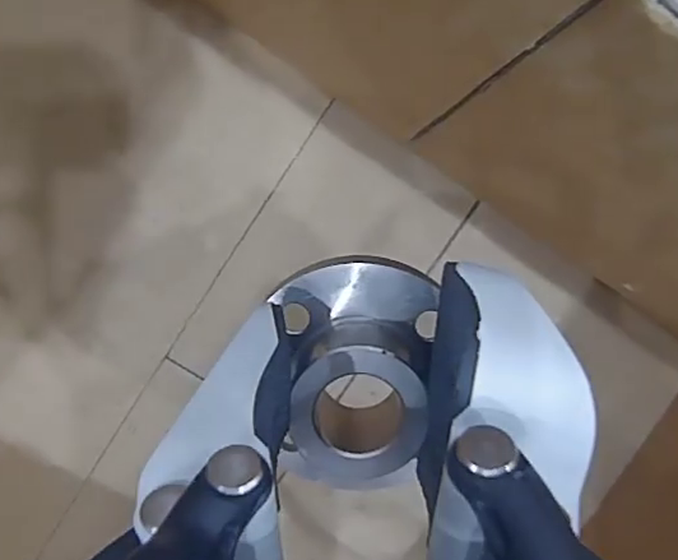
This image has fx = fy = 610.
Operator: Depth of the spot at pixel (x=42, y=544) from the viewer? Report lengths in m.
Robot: Roughly 0.229 m.
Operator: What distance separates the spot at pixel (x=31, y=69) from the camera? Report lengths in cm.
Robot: Roughly 21.3 cm.
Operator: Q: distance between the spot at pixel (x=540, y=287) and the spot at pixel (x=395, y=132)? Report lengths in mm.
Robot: Roughly 80 mm.
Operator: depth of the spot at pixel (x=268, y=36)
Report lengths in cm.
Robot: Roughly 19.4 cm.
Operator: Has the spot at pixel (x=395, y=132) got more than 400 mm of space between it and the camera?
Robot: No.
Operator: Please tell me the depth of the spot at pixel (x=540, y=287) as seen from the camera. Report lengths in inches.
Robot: Roughly 8.9 in.
